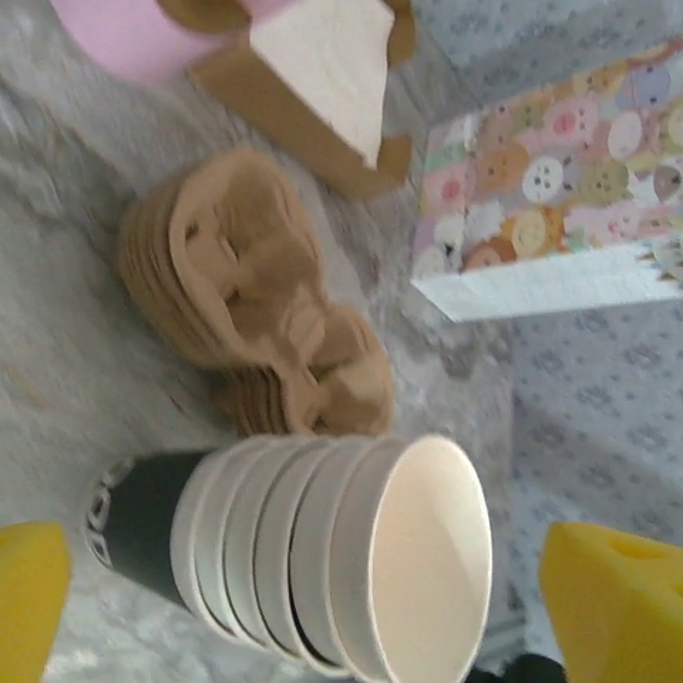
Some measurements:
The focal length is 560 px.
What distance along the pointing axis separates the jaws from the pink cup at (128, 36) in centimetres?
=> 27.7 cm.
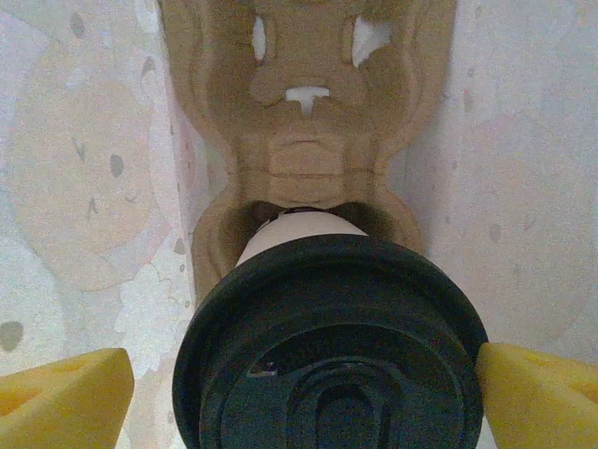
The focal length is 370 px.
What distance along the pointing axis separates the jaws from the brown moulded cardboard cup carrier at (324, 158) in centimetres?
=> 8.5 cm.
